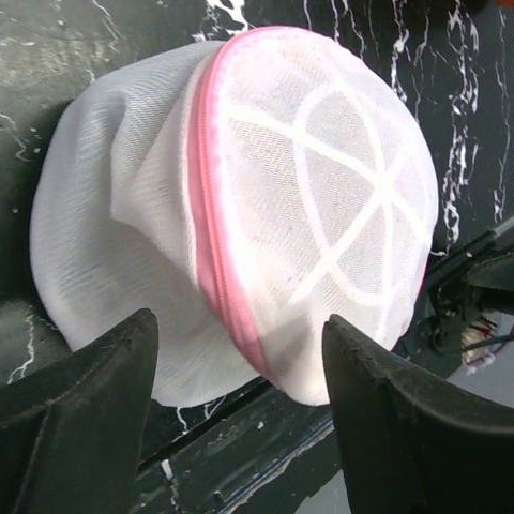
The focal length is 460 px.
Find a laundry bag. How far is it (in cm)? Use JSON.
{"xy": [236, 203], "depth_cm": 13.5}
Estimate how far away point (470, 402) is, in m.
0.075
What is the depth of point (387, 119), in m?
0.189
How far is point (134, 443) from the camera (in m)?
0.116
